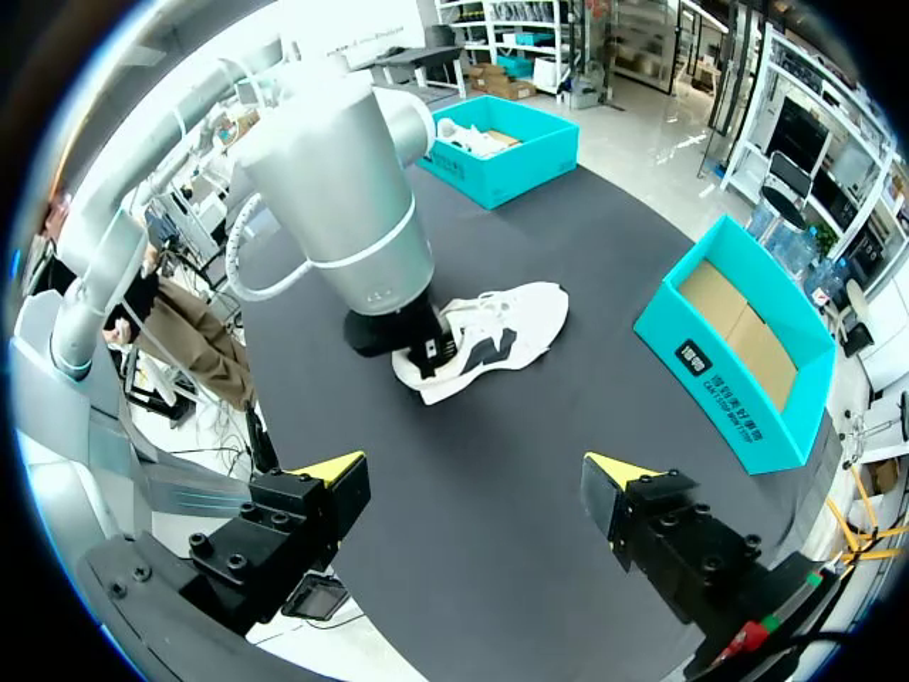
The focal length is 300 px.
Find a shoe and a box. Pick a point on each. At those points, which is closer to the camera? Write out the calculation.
Shoe: pixel (503, 330), depth ~ 42.3 cm
Box: pixel (544, 155), depth ~ 57.1 cm
Compare the depths: 42.3 < 57.1
Closer to the camera: shoe
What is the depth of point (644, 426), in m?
0.400
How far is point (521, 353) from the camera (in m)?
0.448
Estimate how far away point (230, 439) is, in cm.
131.3
